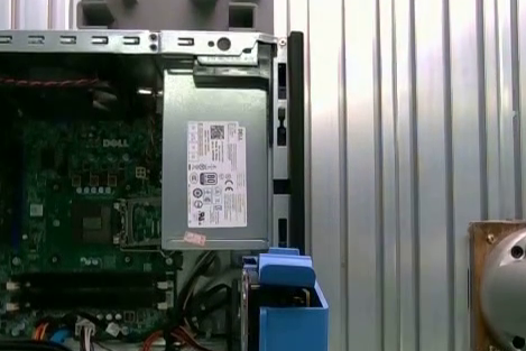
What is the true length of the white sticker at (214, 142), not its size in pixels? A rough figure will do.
~8 centimeters.
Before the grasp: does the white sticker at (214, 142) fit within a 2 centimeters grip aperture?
No.
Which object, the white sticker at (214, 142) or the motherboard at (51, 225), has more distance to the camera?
The motherboard.
